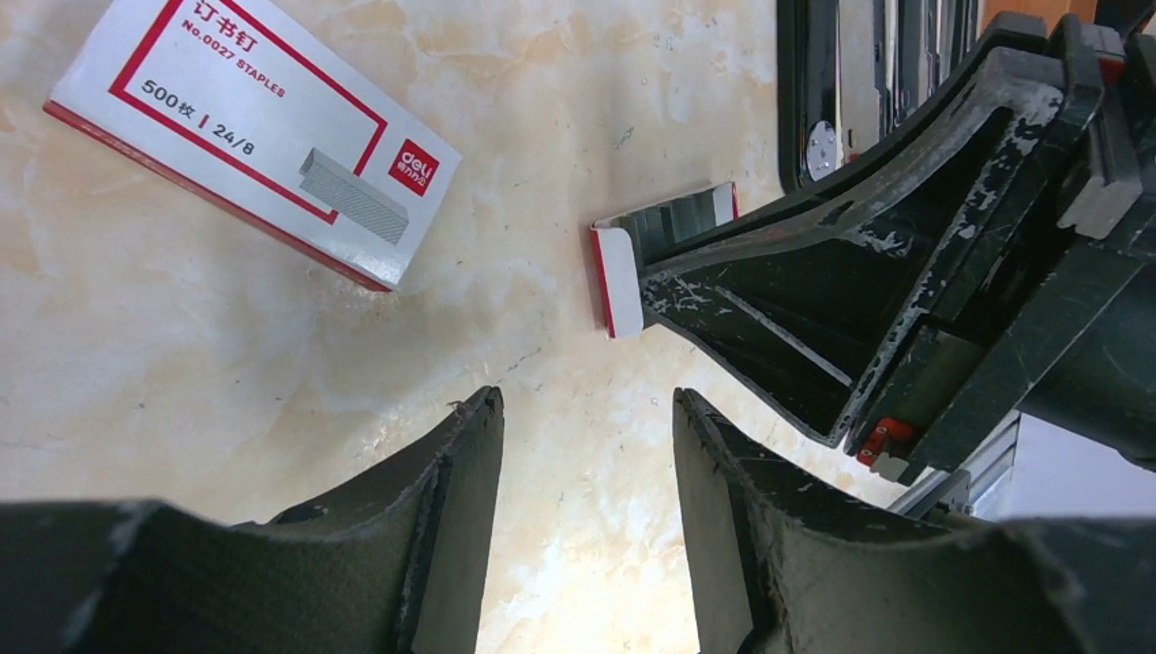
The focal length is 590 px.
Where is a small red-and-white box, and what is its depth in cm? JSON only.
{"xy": [202, 85], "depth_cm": 10.7}
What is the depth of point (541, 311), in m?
0.185
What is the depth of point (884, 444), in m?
0.146
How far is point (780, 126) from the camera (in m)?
0.259
